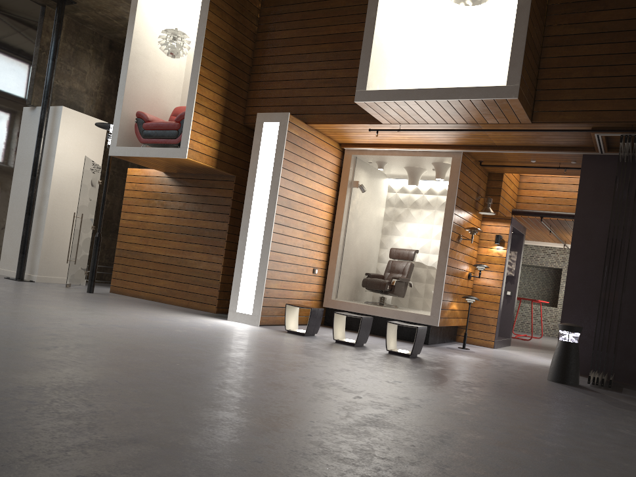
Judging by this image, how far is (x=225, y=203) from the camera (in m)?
9.40

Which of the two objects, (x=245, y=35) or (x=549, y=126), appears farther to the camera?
(x=245, y=35)

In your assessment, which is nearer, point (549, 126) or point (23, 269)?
point (549, 126)

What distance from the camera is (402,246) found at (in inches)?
432

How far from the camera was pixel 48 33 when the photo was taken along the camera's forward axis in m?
11.1

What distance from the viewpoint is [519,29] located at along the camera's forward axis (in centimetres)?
649

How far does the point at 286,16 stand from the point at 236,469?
26.8 feet

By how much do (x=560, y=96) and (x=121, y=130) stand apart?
20.8 ft

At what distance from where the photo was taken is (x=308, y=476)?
2.42 metres

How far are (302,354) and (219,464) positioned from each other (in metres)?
3.61

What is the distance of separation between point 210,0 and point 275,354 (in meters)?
5.46

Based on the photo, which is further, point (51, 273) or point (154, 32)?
point (51, 273)

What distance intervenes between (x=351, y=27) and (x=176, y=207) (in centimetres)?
405

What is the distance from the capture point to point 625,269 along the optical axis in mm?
6701

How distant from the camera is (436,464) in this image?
2820mm

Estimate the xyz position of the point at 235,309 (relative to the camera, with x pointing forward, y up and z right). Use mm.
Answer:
(8446, -1034, -1205)

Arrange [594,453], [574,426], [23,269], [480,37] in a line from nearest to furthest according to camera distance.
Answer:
[594,453], [574,426], [480,37], [23,269]

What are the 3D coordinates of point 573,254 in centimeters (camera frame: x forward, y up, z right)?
(808, -22, 357)

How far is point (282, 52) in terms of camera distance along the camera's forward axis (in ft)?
30.2

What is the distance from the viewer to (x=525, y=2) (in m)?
6.50

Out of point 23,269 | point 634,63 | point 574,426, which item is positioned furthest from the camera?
point 23,269

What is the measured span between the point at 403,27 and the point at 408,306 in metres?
4.94

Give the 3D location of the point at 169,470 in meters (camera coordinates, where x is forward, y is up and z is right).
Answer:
(2.27, -0.92, -0.59)
